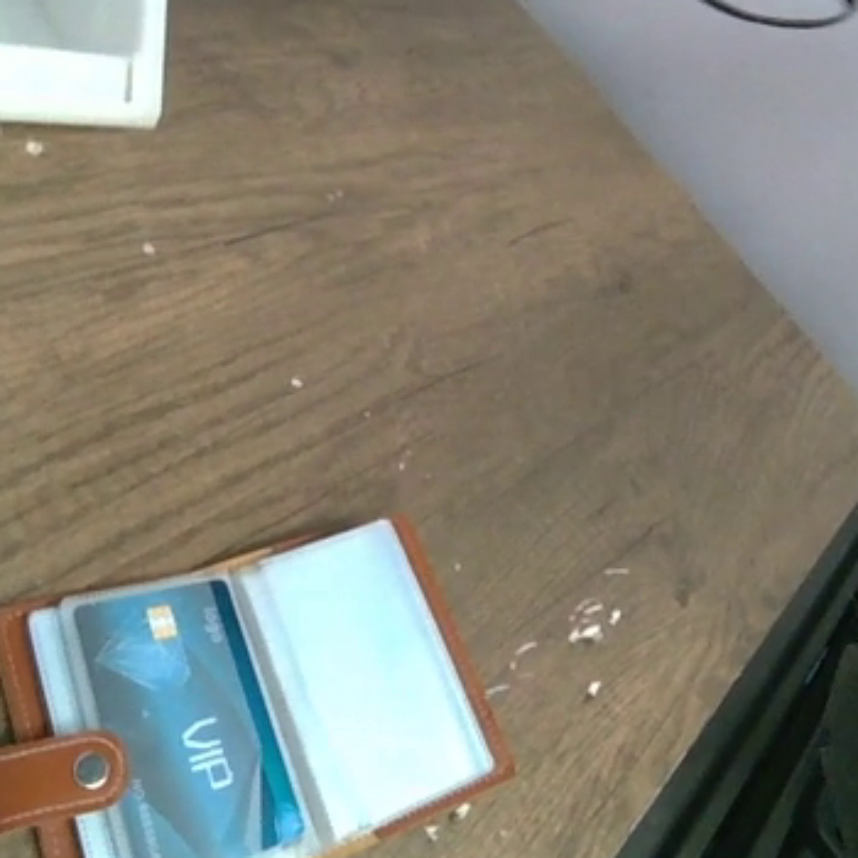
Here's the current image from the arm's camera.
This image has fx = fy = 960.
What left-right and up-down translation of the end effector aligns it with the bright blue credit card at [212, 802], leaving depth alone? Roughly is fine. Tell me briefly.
Approximately 0.05 m to the left and 0.17 m down.

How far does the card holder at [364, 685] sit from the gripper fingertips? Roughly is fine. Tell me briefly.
Something like 0.24 m.

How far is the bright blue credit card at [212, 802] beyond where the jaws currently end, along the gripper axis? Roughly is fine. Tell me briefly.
0.13 m forward.

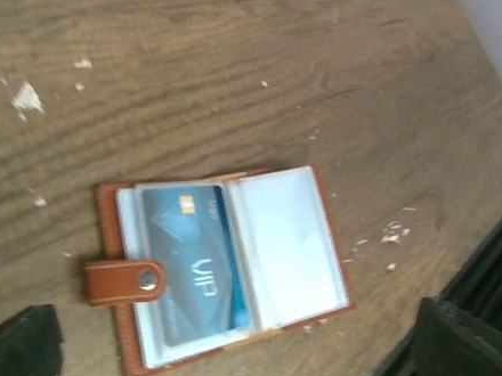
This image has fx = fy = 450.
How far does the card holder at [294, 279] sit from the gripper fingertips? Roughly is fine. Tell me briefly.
Something like 0.19 m.

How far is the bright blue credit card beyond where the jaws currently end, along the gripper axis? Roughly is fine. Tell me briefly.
0.15 m forward.

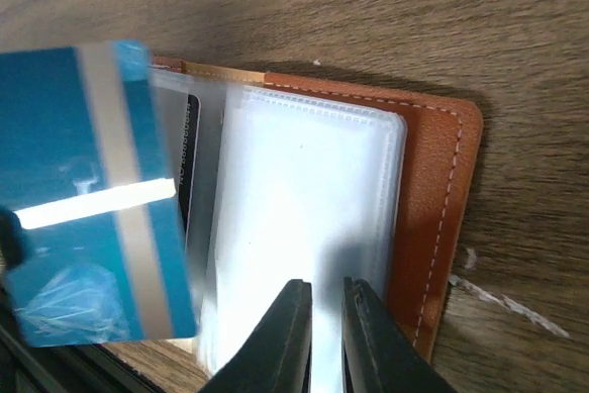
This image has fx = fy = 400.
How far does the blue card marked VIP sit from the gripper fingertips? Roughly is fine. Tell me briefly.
Something like 0.07 m.

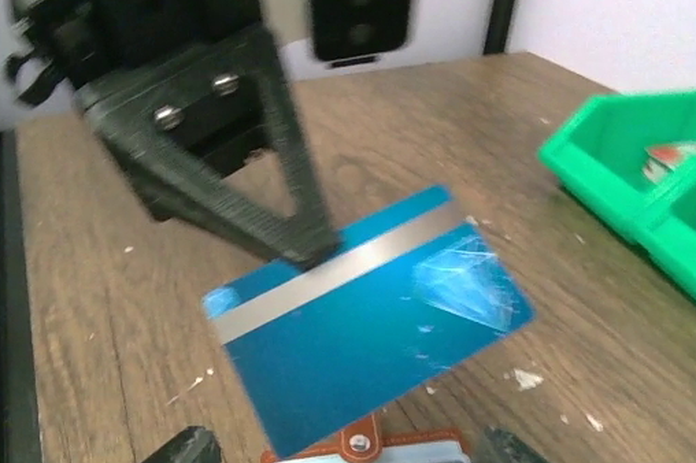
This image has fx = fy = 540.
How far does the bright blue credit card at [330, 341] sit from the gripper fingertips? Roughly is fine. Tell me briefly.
Something like 0.06 m.

